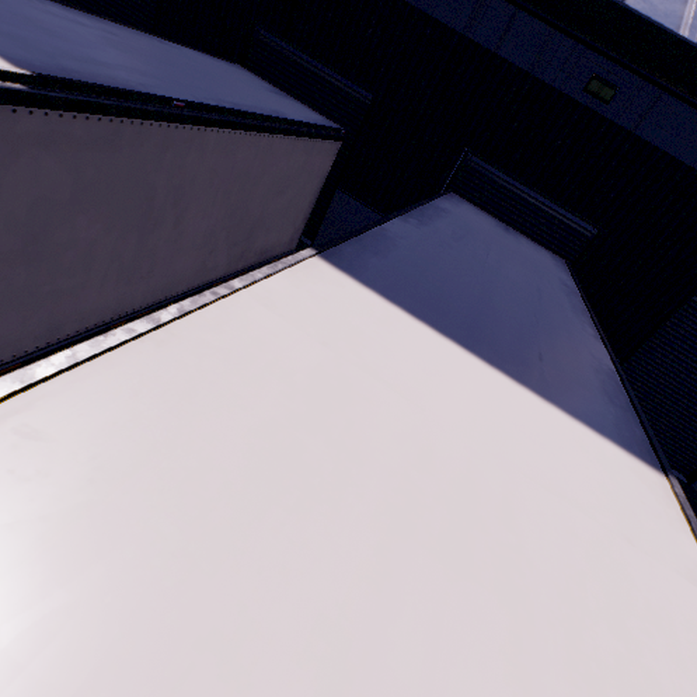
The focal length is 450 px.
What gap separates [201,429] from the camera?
141cm

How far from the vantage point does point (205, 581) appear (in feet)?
3.50

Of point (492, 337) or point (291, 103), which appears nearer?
point (492, 337)

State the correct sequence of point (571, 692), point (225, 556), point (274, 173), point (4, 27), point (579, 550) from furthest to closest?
point (274, 173) > point (4, 27) > point (579, 550) > point (571, 692) > point (225, 556)

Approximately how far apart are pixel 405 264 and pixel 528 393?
1.50 meters

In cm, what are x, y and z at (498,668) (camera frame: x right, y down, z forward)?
(41, 87, 122)

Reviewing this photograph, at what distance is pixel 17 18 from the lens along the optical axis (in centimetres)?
420

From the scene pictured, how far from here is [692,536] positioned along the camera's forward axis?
226 centimetres

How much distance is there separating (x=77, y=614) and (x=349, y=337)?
5.21 feet

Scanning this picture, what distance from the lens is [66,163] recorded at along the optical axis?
3815mm

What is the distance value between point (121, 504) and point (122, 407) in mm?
323

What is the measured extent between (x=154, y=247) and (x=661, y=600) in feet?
18.6

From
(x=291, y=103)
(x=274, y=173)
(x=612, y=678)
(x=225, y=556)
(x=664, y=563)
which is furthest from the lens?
(x=291, y=103)

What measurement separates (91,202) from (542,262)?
6176 millimetres

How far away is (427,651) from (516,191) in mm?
8915

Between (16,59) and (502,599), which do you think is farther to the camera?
(16,59)

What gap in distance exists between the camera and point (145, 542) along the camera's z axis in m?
1.08

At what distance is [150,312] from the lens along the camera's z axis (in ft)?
20.6

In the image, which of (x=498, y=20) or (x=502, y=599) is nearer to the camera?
(x=502, y=599)

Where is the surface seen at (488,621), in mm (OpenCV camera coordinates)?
(417, 805, 1317)

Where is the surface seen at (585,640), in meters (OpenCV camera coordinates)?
(0.76, 0.94, 1.42)

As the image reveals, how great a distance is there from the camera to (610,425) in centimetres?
295

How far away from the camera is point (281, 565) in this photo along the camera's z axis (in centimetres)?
118
